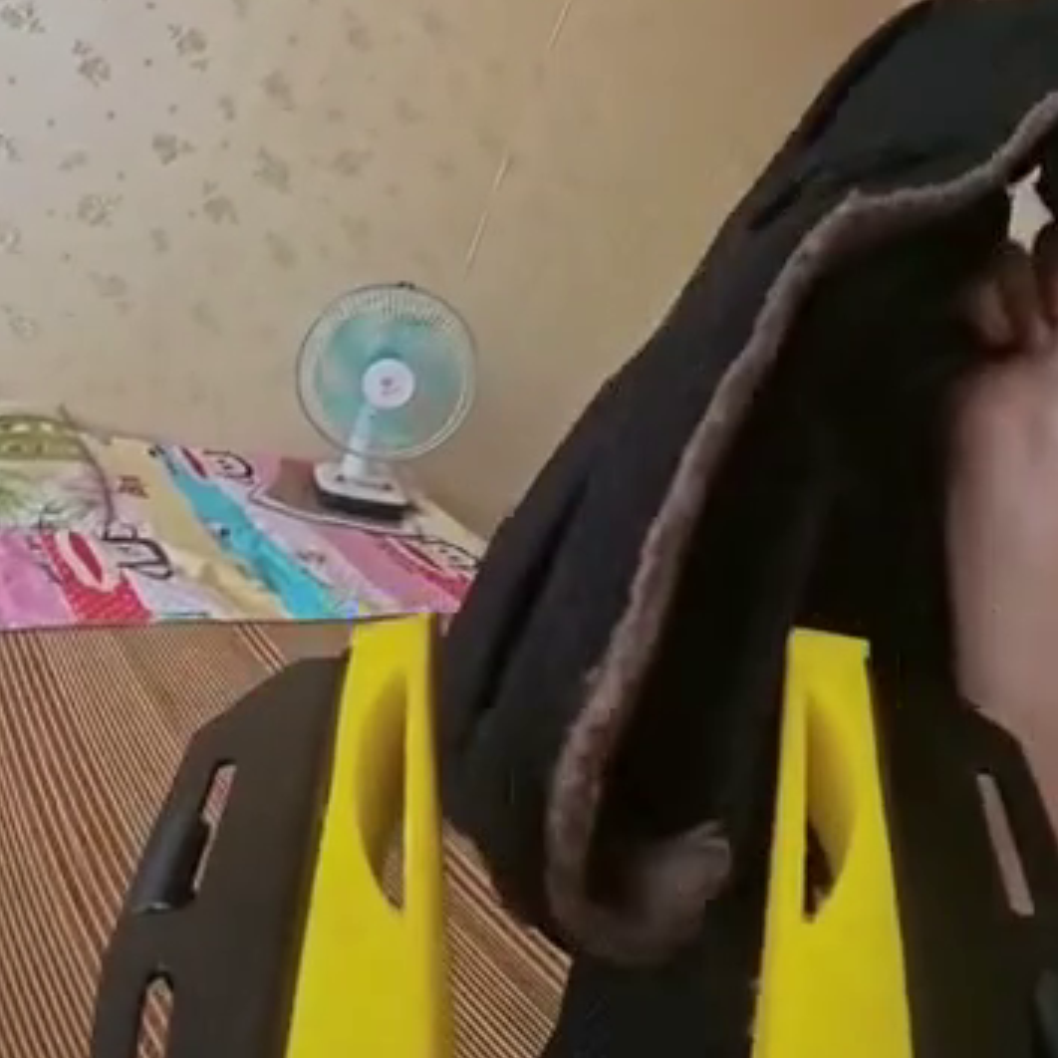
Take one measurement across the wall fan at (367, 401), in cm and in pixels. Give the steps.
True span ≈ 38.1 cm
Endpoints: (303, 401), (470, 401)
Span in the image = 470 − 303 = 167 px
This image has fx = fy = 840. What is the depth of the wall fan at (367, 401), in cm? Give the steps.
Distance from the camera = focal length × true span / span in the image = 840 × 38.1 / 167 = 191.6 cm
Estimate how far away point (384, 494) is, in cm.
194.3
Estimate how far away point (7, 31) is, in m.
1.122
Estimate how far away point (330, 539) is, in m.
1.698
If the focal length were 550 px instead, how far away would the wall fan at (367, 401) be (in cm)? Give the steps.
Distance from the camera = focal length × true span / span in the image = 550 × 38.1 / 167 = 125.5 cm
